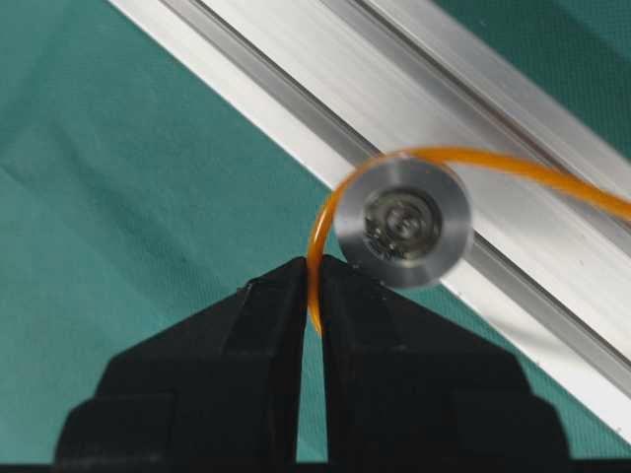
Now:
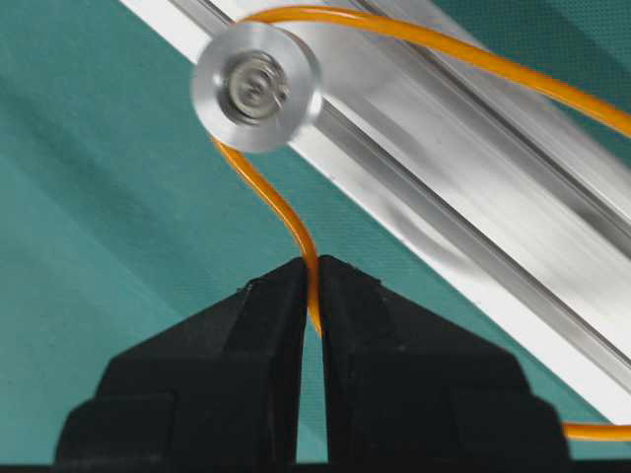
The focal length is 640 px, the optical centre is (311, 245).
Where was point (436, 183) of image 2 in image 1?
[572, 303]
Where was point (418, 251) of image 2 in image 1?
[550, 372]
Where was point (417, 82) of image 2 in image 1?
[556, 198]
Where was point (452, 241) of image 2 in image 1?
[587, 362]
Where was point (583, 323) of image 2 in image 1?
out of view
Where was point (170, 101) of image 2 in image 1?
[271, 199]
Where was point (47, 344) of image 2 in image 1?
hidden
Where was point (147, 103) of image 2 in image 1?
[246, 200]
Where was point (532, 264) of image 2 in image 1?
out of view
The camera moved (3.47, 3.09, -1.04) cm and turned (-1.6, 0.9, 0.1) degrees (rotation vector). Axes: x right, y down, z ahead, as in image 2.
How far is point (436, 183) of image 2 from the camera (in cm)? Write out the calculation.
In image 1: (572, 303)
Lens distortion: small
Without the rotation = (572, 303) rotated by (1.6, -0.9, -0.1) degrees = (560, 284)
Disparity in x = 560 - 436 = 124 px
Pixels from centre = 560 - 311 = 249 px
Depth = (focal length * move right - pixels from centre * move ahead) / disparity = (640 * 3.47 - 249 * (-1.04)) / 124 = (2220.8 - (-258.96)) / 124 = 2479.76 / 124 = 20.0 cm
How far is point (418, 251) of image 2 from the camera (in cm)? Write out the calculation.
In image 1: (550, 372)
Lens distortion: small
Without the rotation = (550, 372) rotated by (1.6, -0.9, -0.1) degrees = (538, 352)
Disparity in x = 538 - 418 = 120 px
Pixels from centre = 538 - 311 = 227 px
Depth = (focal length * move right - pixels from centre * move ahead) / disparity = (640 * 3.47 - 227 * (-1.04)) / 120 = (2220.8 - (-236.08)) / 120 = 2456.88 / 120 = 20.5 cm
